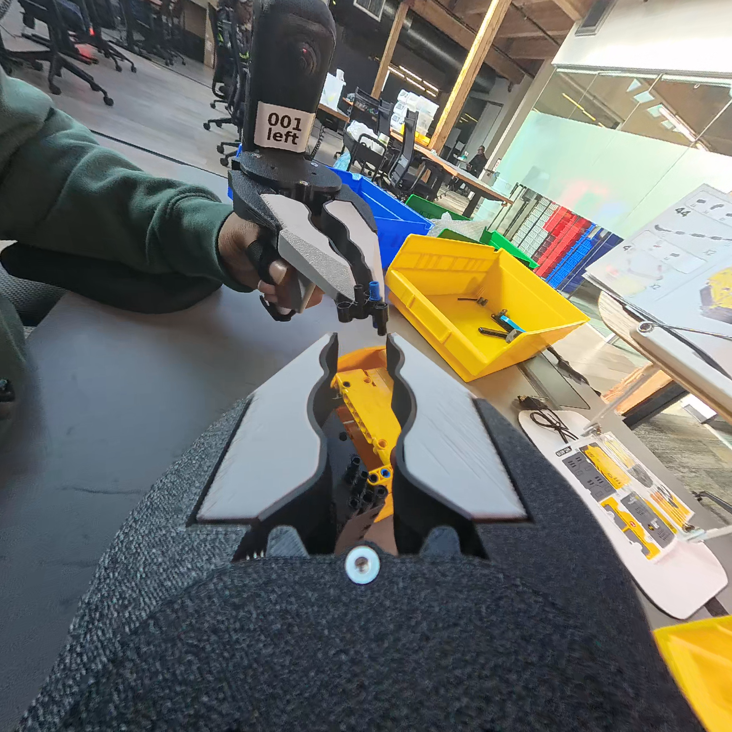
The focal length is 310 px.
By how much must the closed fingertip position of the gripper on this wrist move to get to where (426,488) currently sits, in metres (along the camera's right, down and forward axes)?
(0.013, 0.042, -0.084)

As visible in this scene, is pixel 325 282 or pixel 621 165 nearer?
pixel 325 282

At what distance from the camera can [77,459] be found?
185mm

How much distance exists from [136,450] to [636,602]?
247mm

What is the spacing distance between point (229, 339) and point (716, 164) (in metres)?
5.041

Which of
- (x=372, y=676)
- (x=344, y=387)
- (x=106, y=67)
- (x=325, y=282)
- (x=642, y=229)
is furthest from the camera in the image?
(x=106, y=67)

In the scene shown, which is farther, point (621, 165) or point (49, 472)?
point (621, 165)

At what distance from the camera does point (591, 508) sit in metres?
0.330

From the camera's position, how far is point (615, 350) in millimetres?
3452

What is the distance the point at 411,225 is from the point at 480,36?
567.7 centimetres

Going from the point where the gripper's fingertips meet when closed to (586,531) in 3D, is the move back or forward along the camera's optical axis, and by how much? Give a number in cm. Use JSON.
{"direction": "back", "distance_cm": 9.2}

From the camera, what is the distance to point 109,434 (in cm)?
20.1

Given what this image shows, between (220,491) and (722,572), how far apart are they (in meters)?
0.532

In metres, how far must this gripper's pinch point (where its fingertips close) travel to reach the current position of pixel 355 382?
0.062

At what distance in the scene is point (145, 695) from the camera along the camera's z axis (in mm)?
39

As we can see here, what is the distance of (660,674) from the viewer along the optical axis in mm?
44

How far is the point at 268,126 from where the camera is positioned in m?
0.211

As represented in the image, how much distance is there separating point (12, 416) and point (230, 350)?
145 millimetres

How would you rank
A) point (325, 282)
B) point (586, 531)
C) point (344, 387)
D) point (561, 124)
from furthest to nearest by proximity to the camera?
point (561, 124)
point (344, 387)
point (325, 282)
point (586, 531)

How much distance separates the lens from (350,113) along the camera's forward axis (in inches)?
168.78

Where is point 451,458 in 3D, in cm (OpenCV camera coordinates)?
(2.1, 2.3, 7.5)

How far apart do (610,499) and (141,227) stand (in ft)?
1.810

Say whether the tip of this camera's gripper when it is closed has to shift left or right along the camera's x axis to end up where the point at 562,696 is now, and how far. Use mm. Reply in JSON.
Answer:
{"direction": "right", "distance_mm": 25}

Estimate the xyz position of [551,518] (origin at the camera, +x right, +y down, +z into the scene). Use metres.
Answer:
(0.038, 0.031, 0.063)

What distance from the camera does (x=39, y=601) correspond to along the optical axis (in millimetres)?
140

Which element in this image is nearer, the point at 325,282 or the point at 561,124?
the point at 325,282

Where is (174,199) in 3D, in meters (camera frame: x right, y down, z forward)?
(-0.169, -0.147, 0.272)
